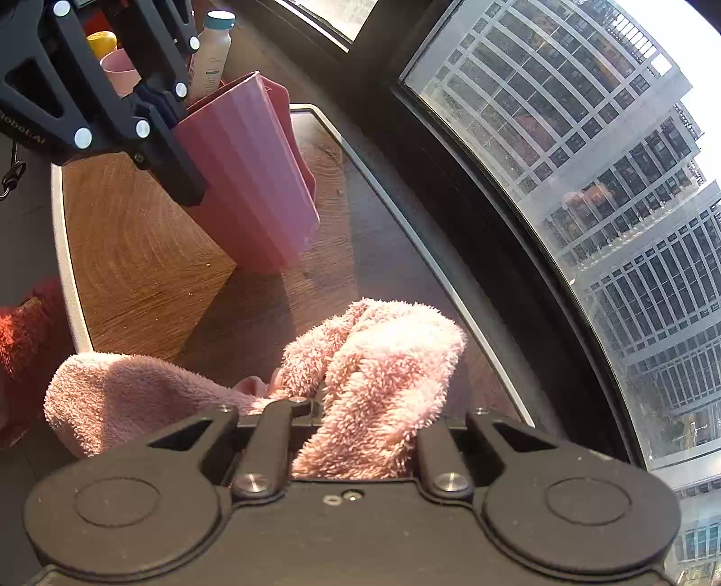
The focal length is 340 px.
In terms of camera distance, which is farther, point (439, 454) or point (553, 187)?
point (553, 187)

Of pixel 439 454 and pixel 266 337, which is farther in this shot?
pixel 266 337

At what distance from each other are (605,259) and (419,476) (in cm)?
32.7

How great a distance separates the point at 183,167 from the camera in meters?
0.105

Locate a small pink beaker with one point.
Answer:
[120, 68]

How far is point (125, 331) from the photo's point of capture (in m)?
0.149

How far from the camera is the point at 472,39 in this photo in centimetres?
25.2

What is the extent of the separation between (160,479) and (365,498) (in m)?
0.038

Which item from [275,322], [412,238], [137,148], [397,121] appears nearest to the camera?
[137,148]

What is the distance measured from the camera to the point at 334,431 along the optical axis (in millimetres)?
77

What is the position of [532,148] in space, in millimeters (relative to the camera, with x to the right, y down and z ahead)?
(176, -162, 277)

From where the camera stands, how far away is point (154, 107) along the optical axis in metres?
0.084

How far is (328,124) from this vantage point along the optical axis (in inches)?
11.48

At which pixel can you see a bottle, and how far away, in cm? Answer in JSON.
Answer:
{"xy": [212, 50], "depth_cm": 29.2}

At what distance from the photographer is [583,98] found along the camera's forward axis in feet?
0.697

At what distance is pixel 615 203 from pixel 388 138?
246mm

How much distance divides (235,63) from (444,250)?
1.321ft

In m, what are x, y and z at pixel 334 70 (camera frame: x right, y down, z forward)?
(-0.029, -0.295, 0.337)

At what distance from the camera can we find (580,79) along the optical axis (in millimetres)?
204
